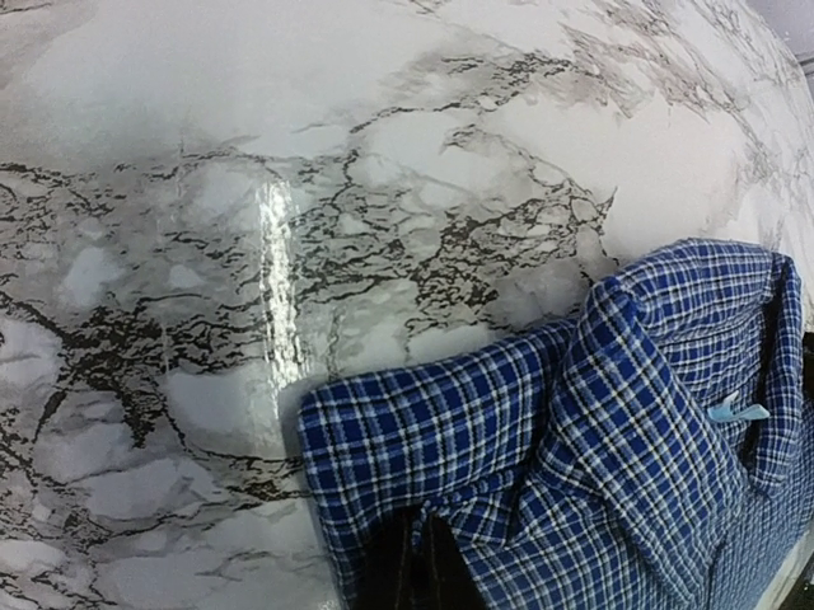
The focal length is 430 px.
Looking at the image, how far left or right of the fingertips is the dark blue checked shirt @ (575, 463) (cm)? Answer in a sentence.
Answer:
To be in line with the dark blue checked shirt @ (575, 463), the fingertips should slide 4 cm to the right.
